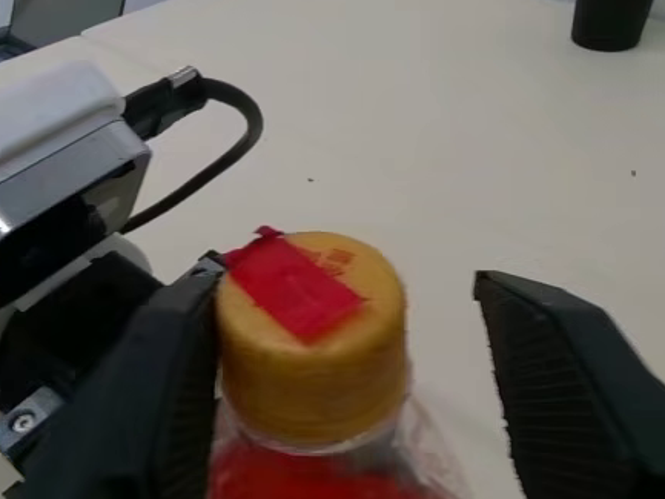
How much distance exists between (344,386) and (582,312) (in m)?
0.03

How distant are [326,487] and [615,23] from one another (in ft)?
1.92

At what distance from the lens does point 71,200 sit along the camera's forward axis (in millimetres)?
126

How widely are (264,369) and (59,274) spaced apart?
0.11m

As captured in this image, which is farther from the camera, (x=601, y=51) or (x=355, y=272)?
(x=601, y=51)

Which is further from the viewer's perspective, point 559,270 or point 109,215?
point 559,270

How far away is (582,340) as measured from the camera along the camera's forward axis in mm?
75

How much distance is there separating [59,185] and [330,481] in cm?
7.9

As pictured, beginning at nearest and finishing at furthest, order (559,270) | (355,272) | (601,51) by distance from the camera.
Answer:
(355,272) → (559,270) → (601,51)

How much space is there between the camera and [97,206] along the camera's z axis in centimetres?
13.9

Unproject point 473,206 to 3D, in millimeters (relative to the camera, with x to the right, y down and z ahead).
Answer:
(92, -29, 408)

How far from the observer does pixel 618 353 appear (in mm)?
74

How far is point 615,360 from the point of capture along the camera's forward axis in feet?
0.24

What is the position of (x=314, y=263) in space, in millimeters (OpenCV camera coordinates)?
(-3, 2, 97)

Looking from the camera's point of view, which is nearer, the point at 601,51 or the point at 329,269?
the point at 329,269

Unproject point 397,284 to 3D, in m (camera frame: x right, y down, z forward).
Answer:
(0.010, 0.005, 0.094)

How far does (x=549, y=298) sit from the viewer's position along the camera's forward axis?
8.6 cm

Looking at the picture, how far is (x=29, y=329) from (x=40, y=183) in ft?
0.20

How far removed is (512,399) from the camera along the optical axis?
92 mm

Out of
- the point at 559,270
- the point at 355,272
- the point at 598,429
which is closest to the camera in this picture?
the point at 598,429

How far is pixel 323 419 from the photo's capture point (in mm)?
92

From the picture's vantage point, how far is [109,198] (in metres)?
0.14
